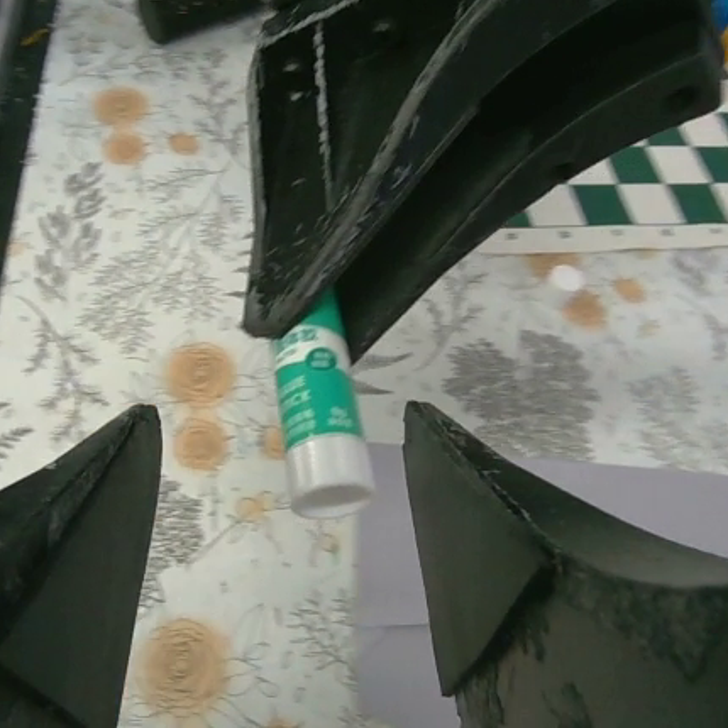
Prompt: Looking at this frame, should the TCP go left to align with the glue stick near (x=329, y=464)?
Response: No.

